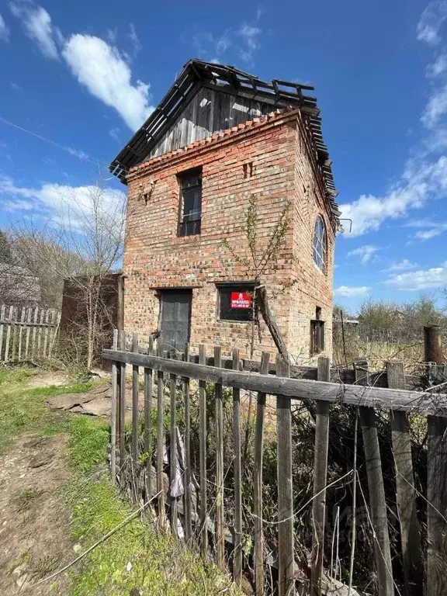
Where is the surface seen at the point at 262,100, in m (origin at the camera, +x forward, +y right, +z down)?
(5.66, 0.82, -4.12)

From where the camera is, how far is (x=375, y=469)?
1.55 m

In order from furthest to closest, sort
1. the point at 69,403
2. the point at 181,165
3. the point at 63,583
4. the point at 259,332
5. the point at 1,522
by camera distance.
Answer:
the point at 181,165
the point at 69,403
the point at 259,332
the point at 1,522
the point at 63,583

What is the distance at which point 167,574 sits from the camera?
2059 mm

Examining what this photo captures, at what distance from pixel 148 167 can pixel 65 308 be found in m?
5.64

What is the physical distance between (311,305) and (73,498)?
18.8 feet

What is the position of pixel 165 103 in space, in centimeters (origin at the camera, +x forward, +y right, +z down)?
(714, -152, -511)

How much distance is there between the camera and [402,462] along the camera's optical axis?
4.99 ft

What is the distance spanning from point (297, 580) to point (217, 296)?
14.7 ft

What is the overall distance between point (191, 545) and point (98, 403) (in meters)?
4.05

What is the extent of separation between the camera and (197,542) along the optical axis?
224 cm

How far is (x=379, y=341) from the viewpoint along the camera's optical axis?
1518cm

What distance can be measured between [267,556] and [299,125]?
6.24 m

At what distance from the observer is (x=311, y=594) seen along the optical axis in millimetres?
1713

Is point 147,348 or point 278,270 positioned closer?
point 147,348

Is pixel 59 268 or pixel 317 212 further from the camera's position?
pixel 59 268

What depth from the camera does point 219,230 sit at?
5.91 metres

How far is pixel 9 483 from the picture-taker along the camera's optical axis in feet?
10.5

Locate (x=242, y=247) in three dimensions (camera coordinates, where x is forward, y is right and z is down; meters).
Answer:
(5.50, 0.39, -1.01)

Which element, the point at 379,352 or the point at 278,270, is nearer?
the point at 278,270

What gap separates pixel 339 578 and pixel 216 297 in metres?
4.50

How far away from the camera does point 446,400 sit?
4.51 ft

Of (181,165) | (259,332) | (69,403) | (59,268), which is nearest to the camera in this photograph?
(259,332)
